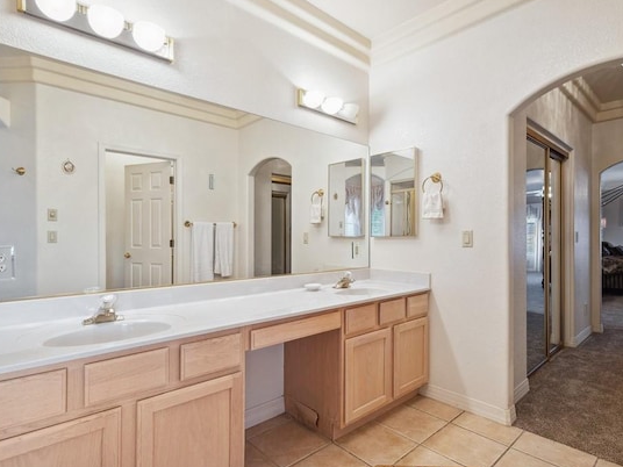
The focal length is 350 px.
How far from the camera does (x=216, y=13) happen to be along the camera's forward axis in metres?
2.01

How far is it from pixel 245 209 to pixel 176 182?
0.47m

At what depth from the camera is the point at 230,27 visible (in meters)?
2.08

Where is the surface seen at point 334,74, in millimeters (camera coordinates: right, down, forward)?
(178, -1229, 2662)

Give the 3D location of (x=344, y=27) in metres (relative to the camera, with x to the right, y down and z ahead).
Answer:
(0.25, -1.54, 2.56)

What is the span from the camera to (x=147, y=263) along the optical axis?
6.06 ft

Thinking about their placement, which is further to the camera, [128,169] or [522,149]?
[522,149]

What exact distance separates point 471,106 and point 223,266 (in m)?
1.95

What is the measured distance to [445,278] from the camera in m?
2.46

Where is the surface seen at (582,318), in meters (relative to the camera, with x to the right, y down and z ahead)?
(3.07, 0.97, 3.87)

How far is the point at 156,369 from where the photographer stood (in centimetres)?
134

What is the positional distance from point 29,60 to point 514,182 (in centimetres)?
274

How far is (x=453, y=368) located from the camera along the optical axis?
243cm

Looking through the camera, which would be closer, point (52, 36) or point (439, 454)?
point (52, 36)

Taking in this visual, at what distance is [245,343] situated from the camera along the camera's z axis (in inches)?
63.0

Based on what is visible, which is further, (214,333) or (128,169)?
(128,169)

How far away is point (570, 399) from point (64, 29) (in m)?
3.77

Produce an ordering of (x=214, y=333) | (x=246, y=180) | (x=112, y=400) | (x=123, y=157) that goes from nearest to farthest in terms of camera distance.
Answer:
(x=112, y=400)
(x=214, y=333)
(x=123, y=157)
(x=246, y=180)

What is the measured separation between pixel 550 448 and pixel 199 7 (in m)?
3.16

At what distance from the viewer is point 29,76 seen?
1514mm

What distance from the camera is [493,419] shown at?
2.21 metres

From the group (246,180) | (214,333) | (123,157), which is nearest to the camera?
(214,333)

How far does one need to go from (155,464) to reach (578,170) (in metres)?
4.52
